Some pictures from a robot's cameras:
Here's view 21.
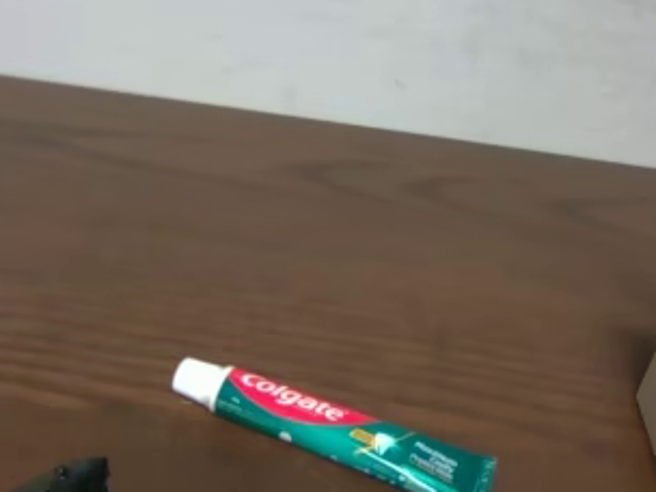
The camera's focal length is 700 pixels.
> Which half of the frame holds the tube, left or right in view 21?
right
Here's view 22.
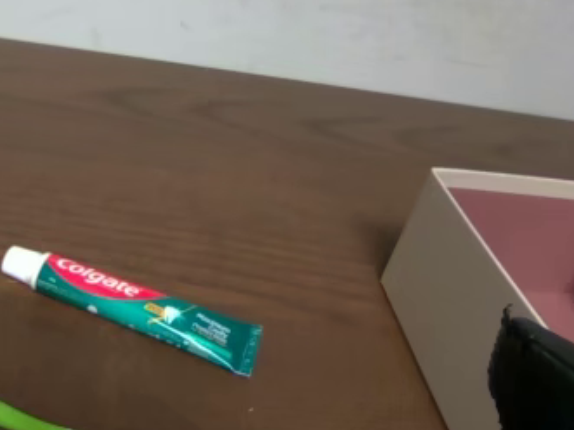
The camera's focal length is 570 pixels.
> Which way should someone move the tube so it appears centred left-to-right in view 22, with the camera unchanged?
right
